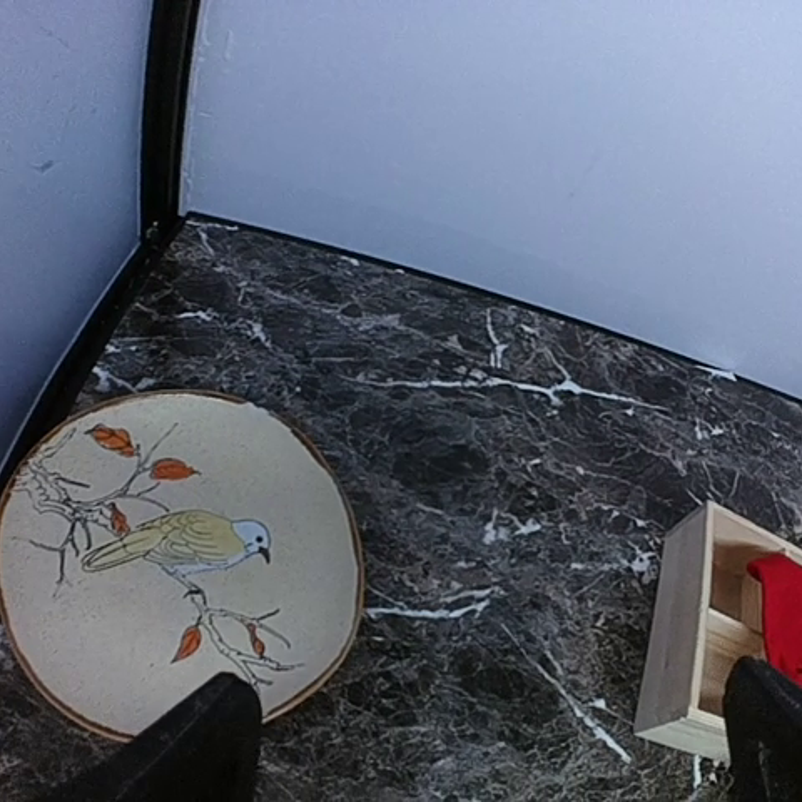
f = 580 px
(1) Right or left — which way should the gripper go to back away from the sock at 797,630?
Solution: left
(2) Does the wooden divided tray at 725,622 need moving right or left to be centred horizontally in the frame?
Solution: left
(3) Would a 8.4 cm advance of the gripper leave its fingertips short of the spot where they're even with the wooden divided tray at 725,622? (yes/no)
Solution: yes
